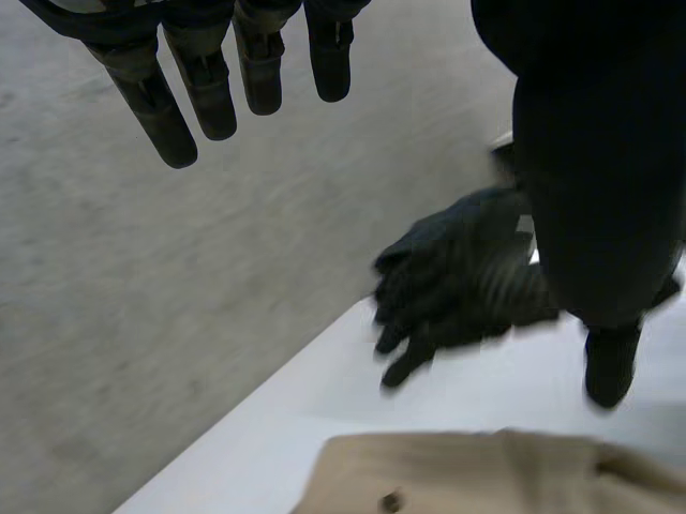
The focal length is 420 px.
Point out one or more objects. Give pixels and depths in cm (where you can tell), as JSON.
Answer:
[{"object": "tan shorts", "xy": [504, 471]}, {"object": "button", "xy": [392, 499]}, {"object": "table", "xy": [311, 411], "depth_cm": 59.5}, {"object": "grey floor", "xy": [161, 299], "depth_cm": 66.9}]

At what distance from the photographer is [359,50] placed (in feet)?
3.69

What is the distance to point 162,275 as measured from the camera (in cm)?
67.6

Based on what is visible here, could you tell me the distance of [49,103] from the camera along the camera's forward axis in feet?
1.97

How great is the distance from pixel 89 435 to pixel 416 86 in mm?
1215

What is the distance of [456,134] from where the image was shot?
1443mm

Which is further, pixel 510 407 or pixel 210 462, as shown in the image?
pixel 210 462

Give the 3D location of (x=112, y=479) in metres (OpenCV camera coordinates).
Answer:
(-0.324, 0.306, 0.583)

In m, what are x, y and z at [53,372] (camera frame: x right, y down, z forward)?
(-0.388, 0.149, 0.556)

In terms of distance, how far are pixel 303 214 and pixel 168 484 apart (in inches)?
21.55

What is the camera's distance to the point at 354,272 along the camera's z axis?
99.2 cm

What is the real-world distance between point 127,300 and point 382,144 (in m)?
0.76

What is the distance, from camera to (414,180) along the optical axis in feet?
4.01

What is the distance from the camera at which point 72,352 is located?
57.4cm

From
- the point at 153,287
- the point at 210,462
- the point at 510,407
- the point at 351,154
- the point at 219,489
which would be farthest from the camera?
the point at 351,154

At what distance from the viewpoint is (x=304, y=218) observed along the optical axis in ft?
2.97

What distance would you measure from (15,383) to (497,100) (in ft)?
5.94

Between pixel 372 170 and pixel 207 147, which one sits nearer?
pixel 207 147
